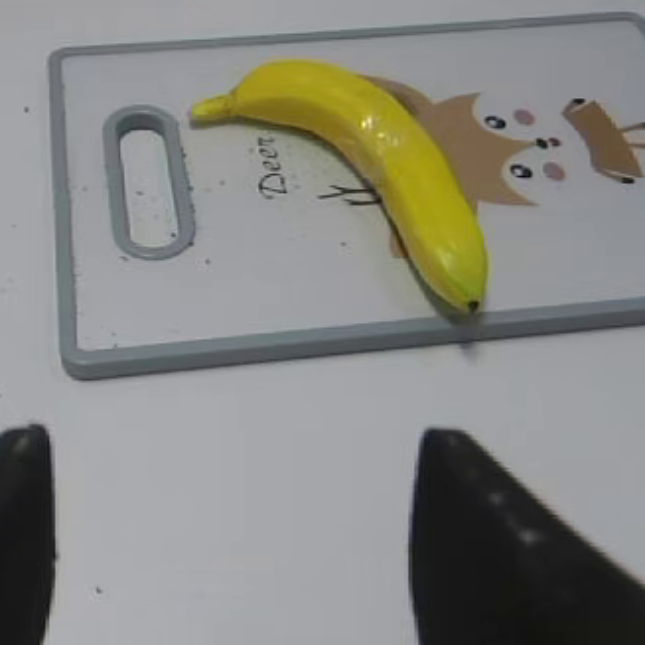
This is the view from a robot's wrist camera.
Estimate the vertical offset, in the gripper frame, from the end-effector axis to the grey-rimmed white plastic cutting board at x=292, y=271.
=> down: 10.0 cm
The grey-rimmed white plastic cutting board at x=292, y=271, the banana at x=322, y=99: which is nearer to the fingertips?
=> the grey-rimmed white plastic cutting board
